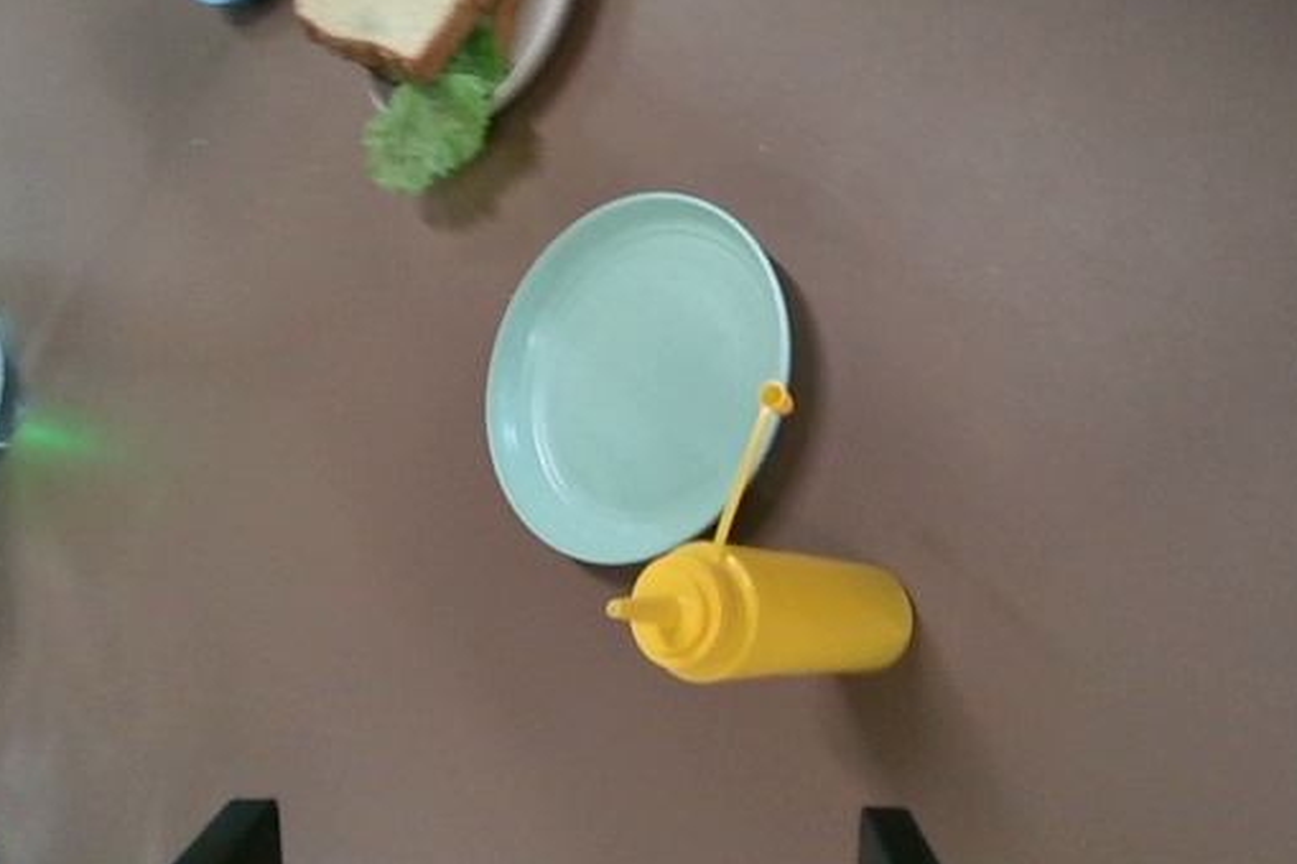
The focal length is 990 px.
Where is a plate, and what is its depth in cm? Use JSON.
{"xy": [645, 330], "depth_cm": 53.6}
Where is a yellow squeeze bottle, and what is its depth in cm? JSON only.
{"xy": [719, 610], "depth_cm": 31.7}
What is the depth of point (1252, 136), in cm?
37.5
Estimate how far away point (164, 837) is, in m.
0.756
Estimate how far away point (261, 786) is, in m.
0.691
